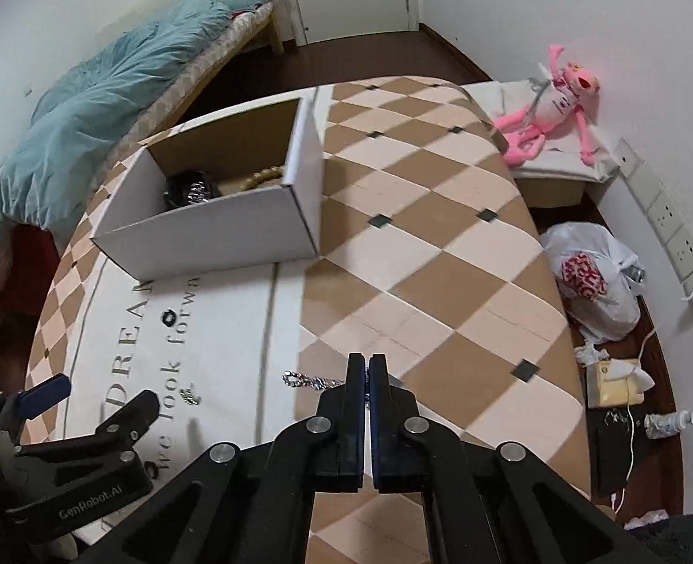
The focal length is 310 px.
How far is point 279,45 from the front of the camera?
1749mm

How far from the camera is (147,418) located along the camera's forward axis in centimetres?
13.4

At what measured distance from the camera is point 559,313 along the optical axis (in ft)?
0.55

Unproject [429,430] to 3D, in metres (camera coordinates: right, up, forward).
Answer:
(0.022, -0.040, 0.074)

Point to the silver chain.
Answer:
(311,380)

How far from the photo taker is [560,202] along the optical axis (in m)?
0.64

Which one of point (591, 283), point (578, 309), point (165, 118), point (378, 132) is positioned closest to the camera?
point (378, 132)

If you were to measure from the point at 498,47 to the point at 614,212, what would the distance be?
0.85m

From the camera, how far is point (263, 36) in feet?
5.66

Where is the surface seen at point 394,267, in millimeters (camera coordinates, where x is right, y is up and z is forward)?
(32, 9, 207)

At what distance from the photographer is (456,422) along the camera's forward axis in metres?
0.15

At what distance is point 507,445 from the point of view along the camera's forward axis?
64mm

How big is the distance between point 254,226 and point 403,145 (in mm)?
171

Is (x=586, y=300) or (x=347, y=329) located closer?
(x=347, y=329)

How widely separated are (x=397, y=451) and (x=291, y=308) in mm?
144

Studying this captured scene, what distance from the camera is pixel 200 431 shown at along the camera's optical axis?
0.17m

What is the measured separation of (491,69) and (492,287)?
4.448 ft

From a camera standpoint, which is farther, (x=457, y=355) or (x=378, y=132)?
(x=378, y=132)
